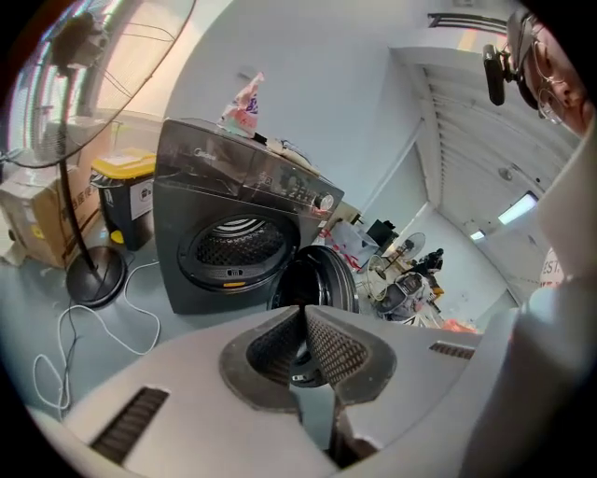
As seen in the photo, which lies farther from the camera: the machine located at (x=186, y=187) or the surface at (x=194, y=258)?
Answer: surface at (x=194, y=258)
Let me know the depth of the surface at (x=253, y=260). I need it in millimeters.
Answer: 633
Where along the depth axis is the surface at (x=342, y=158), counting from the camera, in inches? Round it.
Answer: 49
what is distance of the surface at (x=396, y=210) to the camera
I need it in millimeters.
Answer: 2790
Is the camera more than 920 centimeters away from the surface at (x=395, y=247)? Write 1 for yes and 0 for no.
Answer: 0
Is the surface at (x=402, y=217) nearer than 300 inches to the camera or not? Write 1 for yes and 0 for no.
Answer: 1
